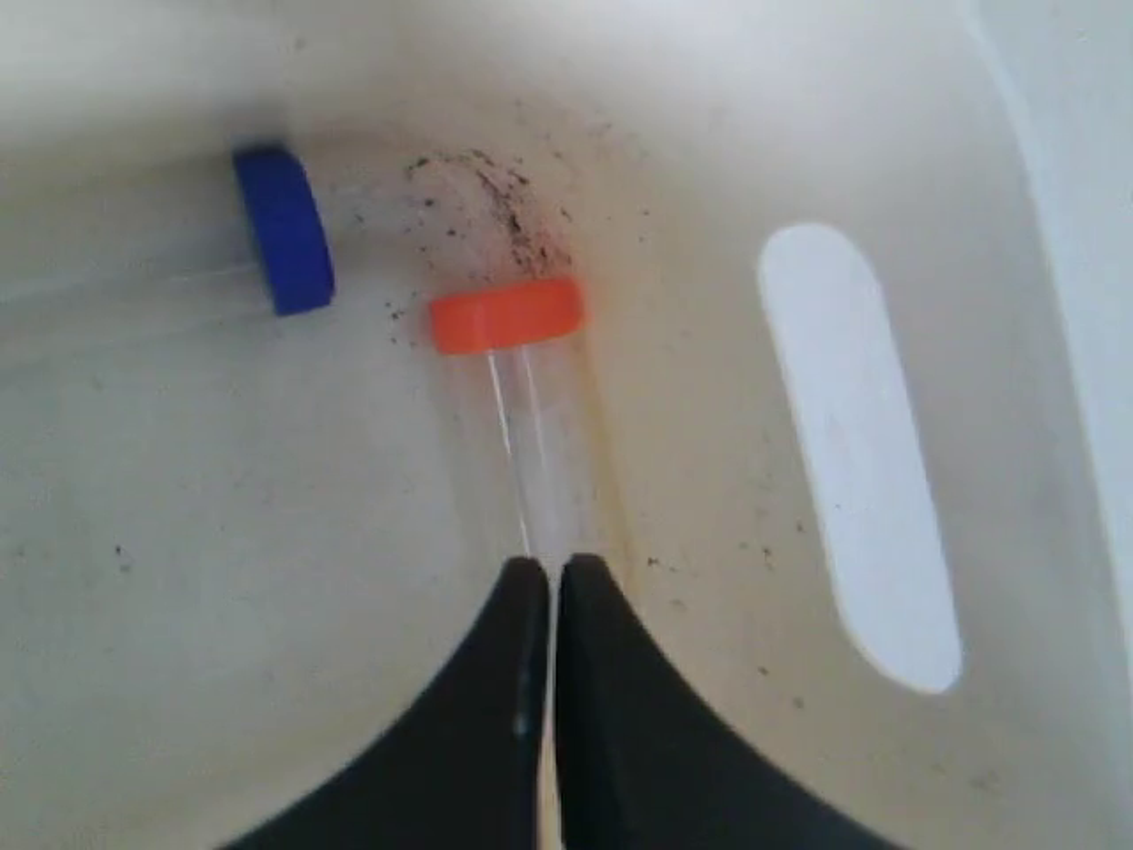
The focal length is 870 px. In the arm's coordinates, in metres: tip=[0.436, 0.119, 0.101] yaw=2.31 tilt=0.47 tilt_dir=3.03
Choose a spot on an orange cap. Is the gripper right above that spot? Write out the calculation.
Orange cap: at (528, 310)
Where the gripper would land: (403, 487)
Error right in the image: about 0.024 m
Error up in the image: about 0.044 m
Image right, in the arm's axes = (cos(yaw), sin(yaw)) = (cos(2.31), sin(2.31)) = (-0.674, 0.739)
Image up, in the arm's axes = (-sin(yaw), cos(yaw)) = (-0.739, -0.674)
Move = error right * image right + error up * image up = 0.024 * (-0.674, 0.739) + 0.044 * (-0.739, -0.674) = (-0.049, -0.012) m
New position = tip + move = (0.436, 0.119) + (-0.049, -0.012) = (0.387, 0.107) m
Length of the move = sqrt((-0.049)^2 + (-0.012)^2) = 0.050 m
Lined up (within 0.02 m)? 0.050 >= 0.02, so no
